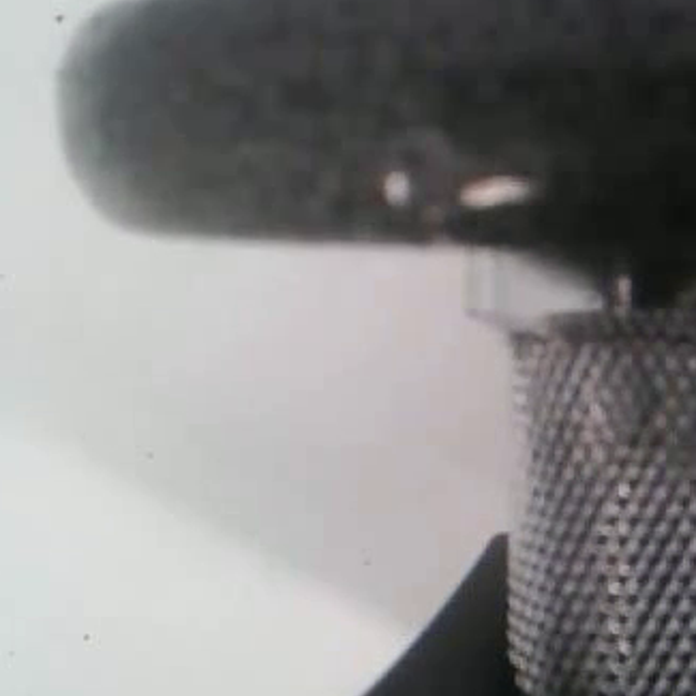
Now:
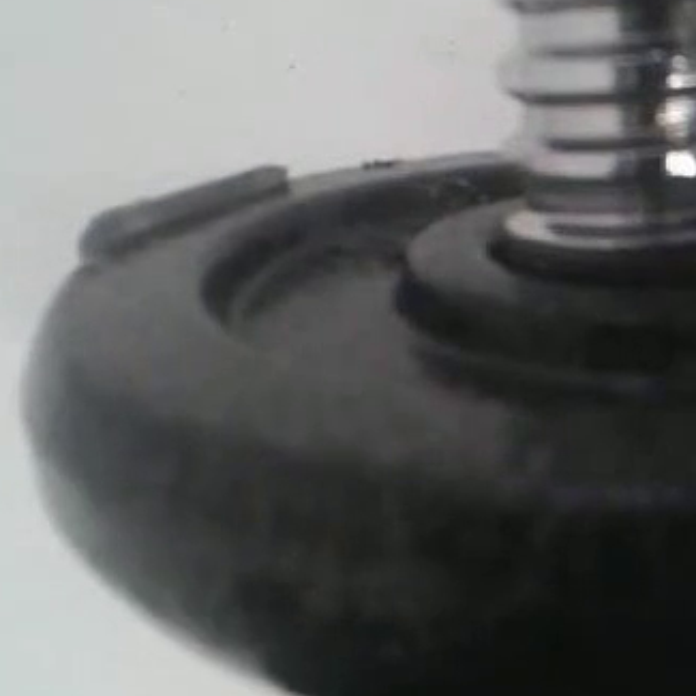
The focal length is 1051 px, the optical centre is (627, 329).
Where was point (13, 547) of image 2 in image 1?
[317, 348]
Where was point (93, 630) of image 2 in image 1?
[395, 466]
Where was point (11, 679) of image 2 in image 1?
[288, 510]
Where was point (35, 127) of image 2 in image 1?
out of view
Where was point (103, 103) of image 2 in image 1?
out of view
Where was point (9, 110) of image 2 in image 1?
out of view
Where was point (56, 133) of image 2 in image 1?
out of view
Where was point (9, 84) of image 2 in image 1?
out of view
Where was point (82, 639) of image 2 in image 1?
[381, 475]
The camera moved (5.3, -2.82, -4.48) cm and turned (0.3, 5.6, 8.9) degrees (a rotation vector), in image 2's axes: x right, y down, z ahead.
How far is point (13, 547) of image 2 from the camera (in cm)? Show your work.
Same point in image 1: (317, 348)
Lens distortion: too large to triangulate
Depth ~ 19.6 cm
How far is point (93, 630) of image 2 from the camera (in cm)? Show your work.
Same point in image 1: (395, 466)
Lens distortion: small
Without the rotation = (395, 466) rotated by (-0.3, -5.6, -8.9) degrees = (310, 518)
Shift in x = 310 - 93 = 217 px
Pixels from centre = 310 - 627 = -317 px
Depth = (focal length * move right - pixels from centre * move ahead) / shift = (1051 * 5.3 - (-317) * (-4.48)) / 217 = (5570.3 - 1420.16) / 217 = 4150.14 / 217 = 19.1 cm
